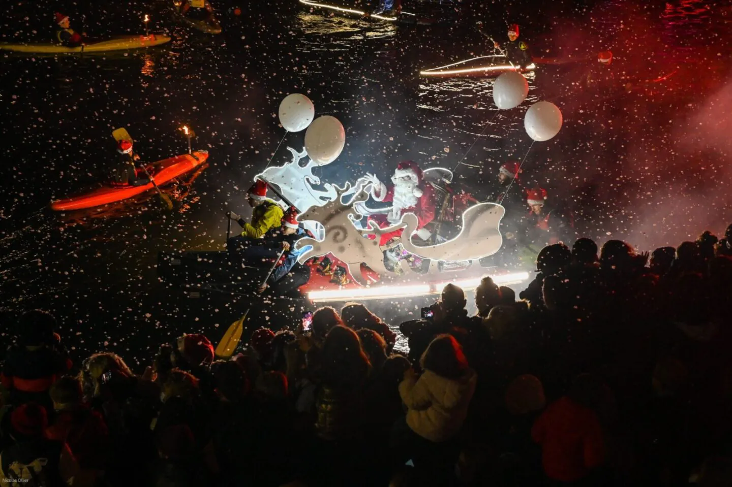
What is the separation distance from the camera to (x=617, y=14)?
18266mm

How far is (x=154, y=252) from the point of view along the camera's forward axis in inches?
324

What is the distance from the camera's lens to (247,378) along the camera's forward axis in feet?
9.14

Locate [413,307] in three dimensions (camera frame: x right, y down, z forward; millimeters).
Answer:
(630, 858, 6922)

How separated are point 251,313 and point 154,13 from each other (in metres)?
13.7

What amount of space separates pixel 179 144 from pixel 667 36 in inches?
578

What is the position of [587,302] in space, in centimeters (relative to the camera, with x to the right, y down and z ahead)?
(135, 36, 314)

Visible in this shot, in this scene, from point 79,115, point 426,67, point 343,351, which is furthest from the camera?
point 426,67

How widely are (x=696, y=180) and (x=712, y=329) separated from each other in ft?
33.3

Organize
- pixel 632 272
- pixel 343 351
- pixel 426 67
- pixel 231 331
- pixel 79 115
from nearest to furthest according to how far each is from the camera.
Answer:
pixel 343 351, pixel 632 272, pixel 231 331, pixel 79 115, pixel 426 67

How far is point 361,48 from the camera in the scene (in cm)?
1594

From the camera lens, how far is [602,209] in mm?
10695

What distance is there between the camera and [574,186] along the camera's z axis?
37.0ft

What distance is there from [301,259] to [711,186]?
32.2ft

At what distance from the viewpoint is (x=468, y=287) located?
7.05 meters

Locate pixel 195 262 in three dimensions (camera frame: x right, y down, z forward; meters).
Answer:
(-2.00, 0.22, 6.06)

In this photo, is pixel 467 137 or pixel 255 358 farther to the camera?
pixel 467 137

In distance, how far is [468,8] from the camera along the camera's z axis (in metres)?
18.1

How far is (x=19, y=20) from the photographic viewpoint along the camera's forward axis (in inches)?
560

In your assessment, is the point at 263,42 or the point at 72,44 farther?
the point at 263,42

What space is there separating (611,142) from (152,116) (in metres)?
11.1

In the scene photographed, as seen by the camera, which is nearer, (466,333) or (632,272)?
(466,333)

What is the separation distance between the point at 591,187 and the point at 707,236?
7405mm
